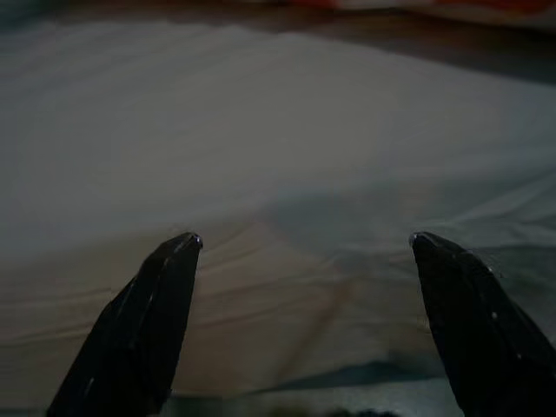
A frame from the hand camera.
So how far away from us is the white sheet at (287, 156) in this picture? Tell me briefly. Roughly 17.8 centimeters.
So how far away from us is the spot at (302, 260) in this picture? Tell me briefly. Roughly 18.4 centimeters.
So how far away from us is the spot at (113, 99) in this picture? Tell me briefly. Roughly 23.9 centimeters.
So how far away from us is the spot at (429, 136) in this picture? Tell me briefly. Roughly 16.9 centimeters.
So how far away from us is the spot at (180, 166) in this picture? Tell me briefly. Roughly 18.9 centimeters.
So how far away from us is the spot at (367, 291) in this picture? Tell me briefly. Roughly 20.9 centimeters.
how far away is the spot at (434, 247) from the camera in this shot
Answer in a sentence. The spot at (434, 247) sits about 9.8 centimeters away.
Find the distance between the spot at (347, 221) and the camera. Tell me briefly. Estimated at 17.2 centimeters.
